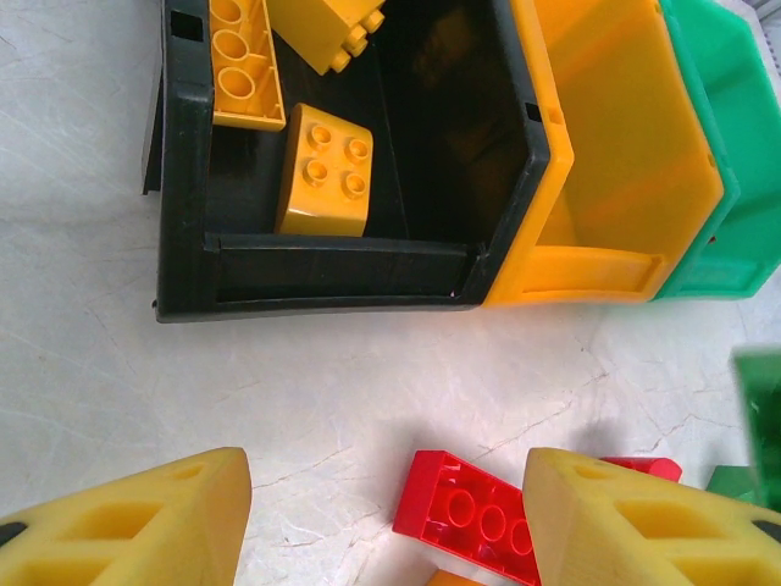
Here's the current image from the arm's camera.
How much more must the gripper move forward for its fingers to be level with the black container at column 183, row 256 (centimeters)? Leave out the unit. 5
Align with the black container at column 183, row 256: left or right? left
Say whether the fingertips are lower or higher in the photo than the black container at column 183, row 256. lower
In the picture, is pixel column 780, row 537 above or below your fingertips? below
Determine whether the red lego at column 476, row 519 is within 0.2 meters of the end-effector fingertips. yes
